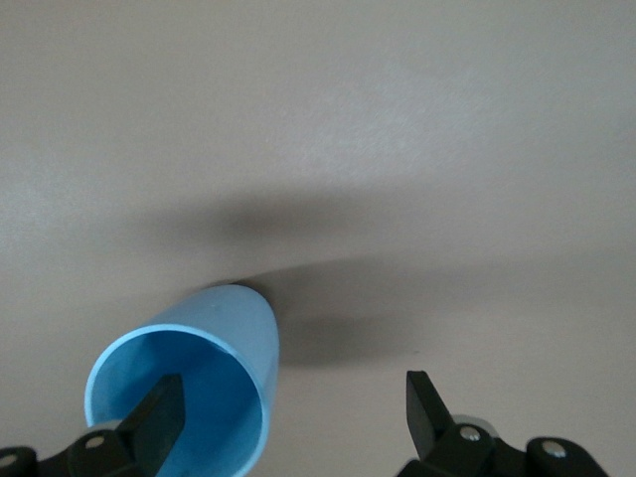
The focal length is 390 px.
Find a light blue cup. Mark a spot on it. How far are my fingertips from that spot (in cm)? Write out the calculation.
Where the fingertips would meet: at (295, 380), depth ≈ 16.4 cm
Light blue cup: at (215, 338), depth ≈ 15.7 cm
Forward = object depth − fingertip depth = 15.7 − 16.4 = -0.7 cm
Right of the fingertips ≈ -3.2 cm
Down from the fingertips ≈ -1.9 cm
Straight-line distance = √(forward² + right² + down²) = √((-0.7)² + (-3.2)² + (-1.9)²) = 3.8 cm
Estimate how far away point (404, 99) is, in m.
0.233
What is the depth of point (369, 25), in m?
0.226
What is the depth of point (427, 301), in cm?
25.4
